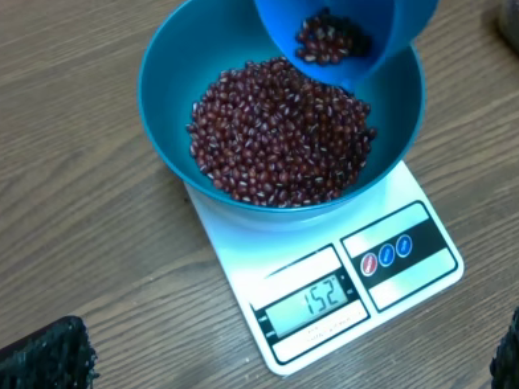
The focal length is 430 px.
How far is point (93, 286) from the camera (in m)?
0.298
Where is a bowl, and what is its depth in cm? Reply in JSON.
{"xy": [211, 36], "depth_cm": 29.3}
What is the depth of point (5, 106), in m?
0.352
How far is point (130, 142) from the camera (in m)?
0.343
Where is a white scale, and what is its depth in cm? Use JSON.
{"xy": [331, 270], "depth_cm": 29.0}
